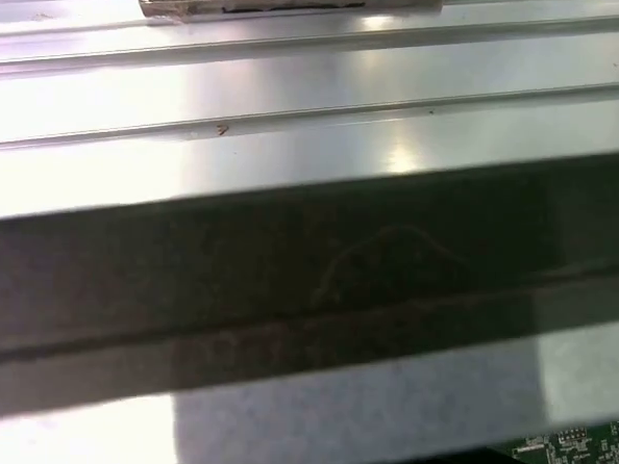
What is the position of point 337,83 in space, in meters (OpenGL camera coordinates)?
(0.014, 0.078, -0.218)

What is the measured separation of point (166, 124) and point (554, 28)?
0.216 metres

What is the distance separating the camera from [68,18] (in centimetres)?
20.5

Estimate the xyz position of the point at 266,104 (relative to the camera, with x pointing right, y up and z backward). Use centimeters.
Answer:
(-2.2, 6.5, -21.3)

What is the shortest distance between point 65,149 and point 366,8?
17.0 centimetres

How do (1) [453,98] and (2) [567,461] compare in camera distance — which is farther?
(1) [453,98]

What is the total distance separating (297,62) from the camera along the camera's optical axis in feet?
0.711

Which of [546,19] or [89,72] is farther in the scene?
[546,19]

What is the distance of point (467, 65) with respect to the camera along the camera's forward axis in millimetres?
226

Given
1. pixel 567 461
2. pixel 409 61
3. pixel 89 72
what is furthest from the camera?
pixel 409 61

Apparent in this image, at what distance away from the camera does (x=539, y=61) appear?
0.758ft

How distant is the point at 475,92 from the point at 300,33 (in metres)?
0.099

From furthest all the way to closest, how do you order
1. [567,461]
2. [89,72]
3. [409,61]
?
[409,61]
[89,72]
[567,461]

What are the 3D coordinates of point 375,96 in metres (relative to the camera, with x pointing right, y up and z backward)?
(0.035, 0.072, -0.219)

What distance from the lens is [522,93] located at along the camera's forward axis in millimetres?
228

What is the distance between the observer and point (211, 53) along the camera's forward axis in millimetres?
212

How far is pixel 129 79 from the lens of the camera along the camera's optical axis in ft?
0.674

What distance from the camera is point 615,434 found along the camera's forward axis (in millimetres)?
184

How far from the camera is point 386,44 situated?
223 mm

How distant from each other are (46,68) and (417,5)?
19.2cm

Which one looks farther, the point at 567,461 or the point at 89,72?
the point at 89,72

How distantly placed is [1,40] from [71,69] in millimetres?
33
